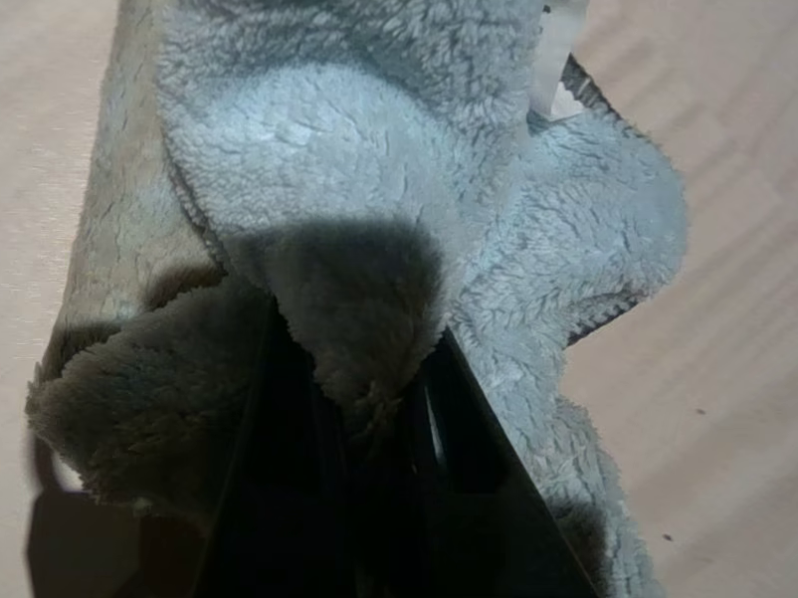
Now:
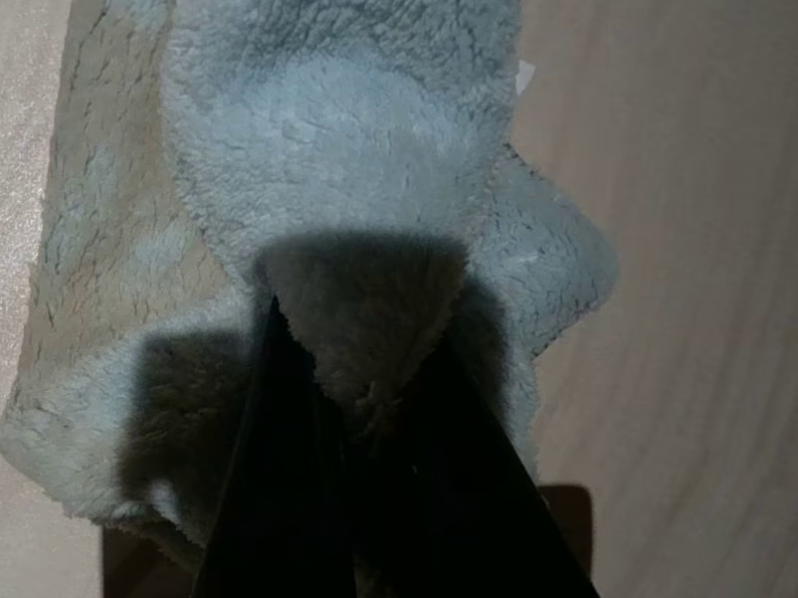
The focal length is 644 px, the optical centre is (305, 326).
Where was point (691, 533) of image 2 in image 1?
out of view
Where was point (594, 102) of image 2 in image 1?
out of view
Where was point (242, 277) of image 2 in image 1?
moved
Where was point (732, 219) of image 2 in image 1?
out of view
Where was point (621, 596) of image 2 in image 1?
out of view
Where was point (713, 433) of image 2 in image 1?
out of view
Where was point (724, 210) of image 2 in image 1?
out of view
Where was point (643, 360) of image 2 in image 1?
out of view
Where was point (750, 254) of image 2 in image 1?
out of view
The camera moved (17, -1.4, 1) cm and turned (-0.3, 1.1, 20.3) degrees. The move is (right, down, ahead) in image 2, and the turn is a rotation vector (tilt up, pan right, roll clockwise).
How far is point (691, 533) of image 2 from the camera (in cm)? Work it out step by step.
In image 1: out of view, so can't triangulate
Depth by eye ≈ 16.9 cm
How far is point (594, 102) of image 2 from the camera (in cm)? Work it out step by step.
In image 1: out of view, so can't triangulate
Depth by eye ≈ 16.5 cm
